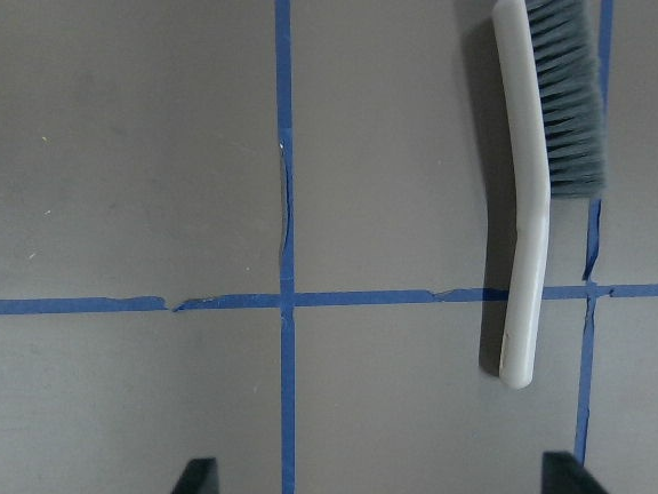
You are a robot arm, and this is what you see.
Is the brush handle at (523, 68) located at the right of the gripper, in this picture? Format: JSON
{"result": true}
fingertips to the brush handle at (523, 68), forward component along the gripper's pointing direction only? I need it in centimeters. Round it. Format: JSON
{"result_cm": 23}
